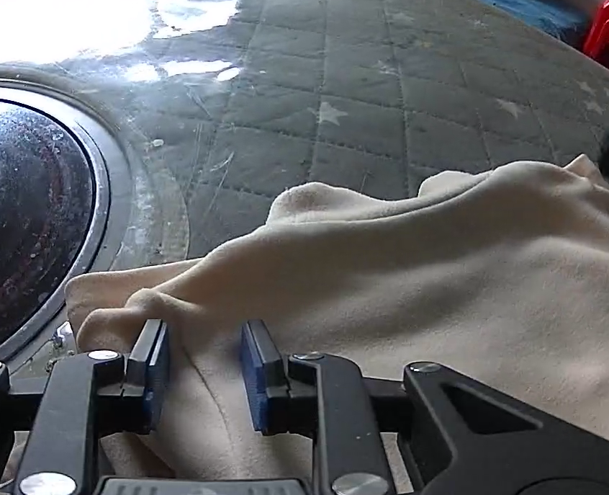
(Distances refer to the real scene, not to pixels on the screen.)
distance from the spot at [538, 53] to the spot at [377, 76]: 215 mm
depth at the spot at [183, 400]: 149 mm
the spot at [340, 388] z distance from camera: 99 mm
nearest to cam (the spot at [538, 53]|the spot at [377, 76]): the spot at [377, 76]
